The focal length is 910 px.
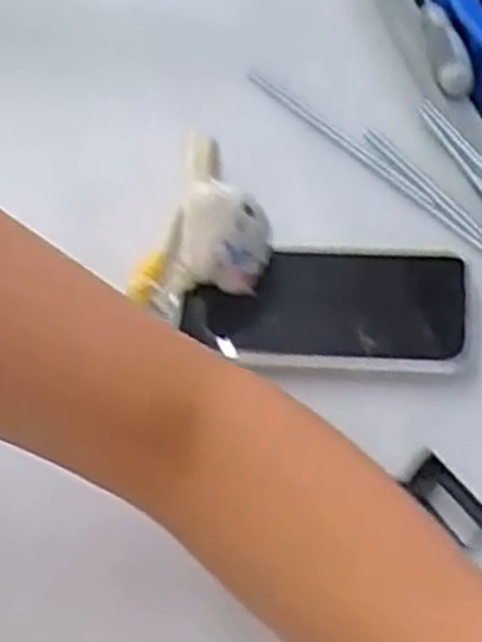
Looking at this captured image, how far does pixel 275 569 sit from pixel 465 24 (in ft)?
1.213

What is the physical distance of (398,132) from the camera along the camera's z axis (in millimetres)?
542

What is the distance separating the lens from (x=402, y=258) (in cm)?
47.2

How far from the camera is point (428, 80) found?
1.843ft

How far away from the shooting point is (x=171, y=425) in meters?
0.320

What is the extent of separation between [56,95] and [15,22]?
5.7 centimetres

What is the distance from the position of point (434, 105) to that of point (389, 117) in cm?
2.8

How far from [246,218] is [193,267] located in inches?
1.42

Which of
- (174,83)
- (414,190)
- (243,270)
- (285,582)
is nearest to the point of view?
(285,582)

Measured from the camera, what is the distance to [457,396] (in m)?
0.428

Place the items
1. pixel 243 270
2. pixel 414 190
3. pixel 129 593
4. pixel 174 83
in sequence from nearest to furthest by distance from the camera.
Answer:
pixel 129 593, pixel 243 270, pixel 414 190, pixel 174 83

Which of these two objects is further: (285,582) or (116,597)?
(116,597)

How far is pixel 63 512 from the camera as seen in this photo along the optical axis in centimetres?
35.7

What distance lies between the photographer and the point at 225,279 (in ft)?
1.496

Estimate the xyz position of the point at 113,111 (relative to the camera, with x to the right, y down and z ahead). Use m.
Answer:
(-0.087, -0.144, 0.634)

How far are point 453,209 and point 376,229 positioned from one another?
4.8 cm

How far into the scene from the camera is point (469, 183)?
50.8 cm

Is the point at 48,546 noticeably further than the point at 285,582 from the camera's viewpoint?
Yes

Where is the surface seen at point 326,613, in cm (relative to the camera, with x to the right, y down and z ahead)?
(2.8, 9.4, 29.3)

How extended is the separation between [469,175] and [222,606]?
11.21 inches

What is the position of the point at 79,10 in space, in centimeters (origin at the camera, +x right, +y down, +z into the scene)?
(-11.1, -21.5, 63.9)

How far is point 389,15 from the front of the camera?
1.971 feet

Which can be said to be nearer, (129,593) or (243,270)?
(129,593)
